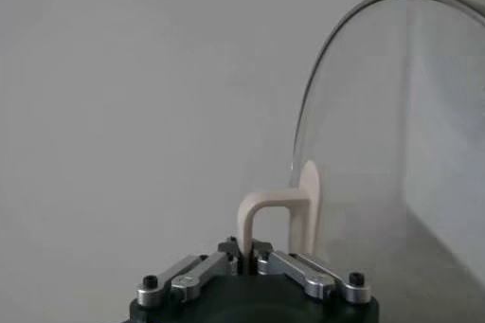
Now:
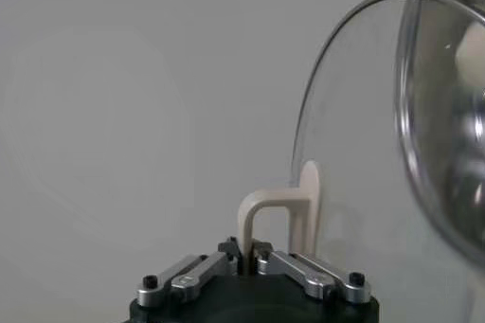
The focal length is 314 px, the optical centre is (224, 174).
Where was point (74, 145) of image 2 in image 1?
[18, 30]
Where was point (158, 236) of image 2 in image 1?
[114, 106]
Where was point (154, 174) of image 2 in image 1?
[98, 46]
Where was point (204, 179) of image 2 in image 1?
[143, 42]
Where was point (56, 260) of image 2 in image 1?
[29, 147]
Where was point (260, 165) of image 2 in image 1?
[190, 18]
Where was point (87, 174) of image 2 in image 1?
[37, 58]
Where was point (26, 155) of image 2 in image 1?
out of view
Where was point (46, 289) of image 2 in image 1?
[27, 176]
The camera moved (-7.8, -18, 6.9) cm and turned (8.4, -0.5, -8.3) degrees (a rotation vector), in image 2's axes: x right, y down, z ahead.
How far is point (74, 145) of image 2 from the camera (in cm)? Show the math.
Same point in image 1: (18, 30)
Lens distortion: small
Without the rotation = (18, 30) rotated by (-8.4, 0.5, 8.3) degrees = (52, 57)
Disparity in y = 57 - 145 = -88 px
Pixels from centre = 57 - 174 = -117 px
Depth = (focal length * move down - pixels from centre * move ahead) / disparity = (314 * (-18) - (-117) * 6.9) / (-88) = (-5652 - (-807.3)) / (-88) = -4844.7 / (-88) = 55.1 cm
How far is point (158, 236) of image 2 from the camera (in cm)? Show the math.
Same point in image 1: (114, 106)
Lens distortion: small
Without the rotation = (114, 106) rotated by (-8.4, 0.5, 8.3) degrees = (127, 139)
Disparity in y = 139 - 236 = -97 px
Pixels from centre = 139 - 174 = -35 px
Depth = (focal length * move down - pixels from centre * move ahead) / disparity = (314 * (-18) - (-35) * 6.9) / (-97) = (-5652 - (-241.5)) / (-97) = -5410.5 / (-97) = 55.8 cm
